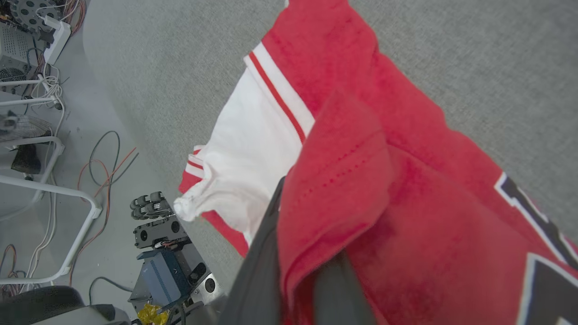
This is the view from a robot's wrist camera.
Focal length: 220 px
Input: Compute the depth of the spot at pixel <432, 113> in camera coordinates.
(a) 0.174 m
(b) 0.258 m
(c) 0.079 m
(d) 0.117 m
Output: (d) 0.117 m
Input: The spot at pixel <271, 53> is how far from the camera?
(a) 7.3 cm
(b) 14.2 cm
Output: (b) 14.2 cm
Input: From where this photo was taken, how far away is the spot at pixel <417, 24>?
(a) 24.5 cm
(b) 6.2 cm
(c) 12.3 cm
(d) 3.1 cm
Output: (c) 12.3 cm
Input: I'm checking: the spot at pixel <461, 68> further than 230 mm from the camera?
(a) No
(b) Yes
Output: (a) No
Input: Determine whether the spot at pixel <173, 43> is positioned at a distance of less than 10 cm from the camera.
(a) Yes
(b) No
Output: (b) No
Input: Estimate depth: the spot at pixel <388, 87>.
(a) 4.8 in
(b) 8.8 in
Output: (a) 4.8 in
